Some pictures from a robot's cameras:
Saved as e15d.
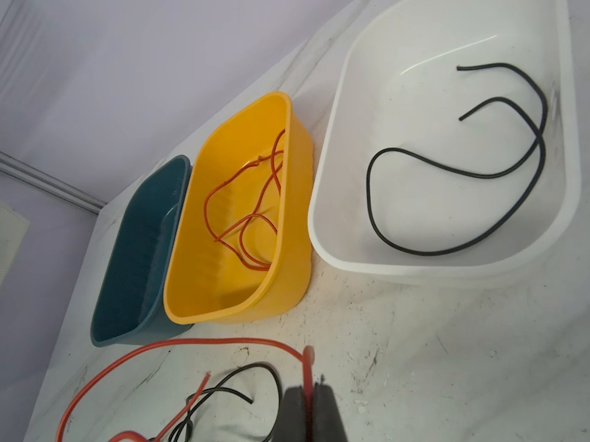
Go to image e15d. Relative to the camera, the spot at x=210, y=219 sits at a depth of 40 centimetres.
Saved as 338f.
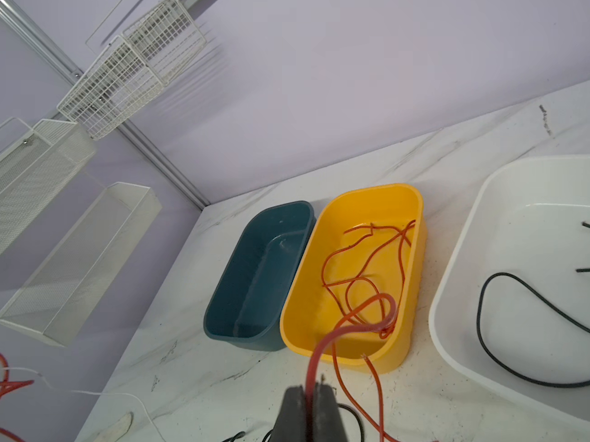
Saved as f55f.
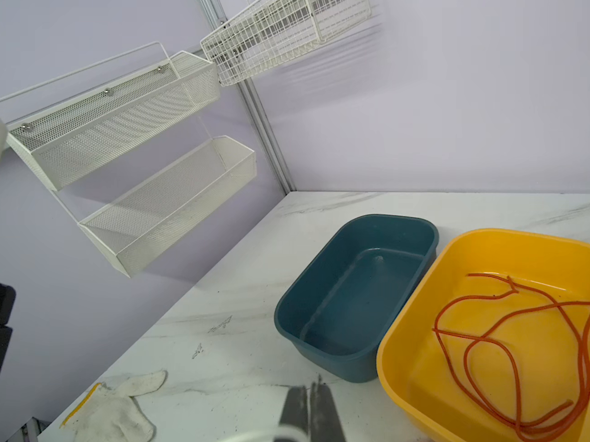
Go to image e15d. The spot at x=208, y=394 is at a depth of 32 centimetres.
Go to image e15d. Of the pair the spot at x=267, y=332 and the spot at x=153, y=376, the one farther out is the spot at x=153, y=376.
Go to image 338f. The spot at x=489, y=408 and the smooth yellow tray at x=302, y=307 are 23 centimetres apart.
